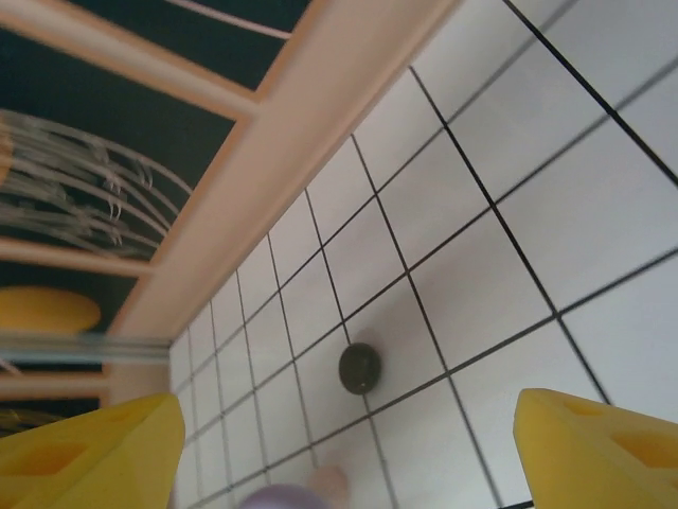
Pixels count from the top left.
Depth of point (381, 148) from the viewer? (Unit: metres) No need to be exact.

About 0.45 metres.

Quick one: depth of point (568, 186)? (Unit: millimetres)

About 293 millimetres.

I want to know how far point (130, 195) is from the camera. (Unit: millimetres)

About 545 millimetres.

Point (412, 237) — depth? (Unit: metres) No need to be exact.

About 0.40 metres.

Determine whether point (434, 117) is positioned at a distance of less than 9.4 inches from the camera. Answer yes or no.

No.

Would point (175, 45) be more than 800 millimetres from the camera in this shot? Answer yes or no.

No.

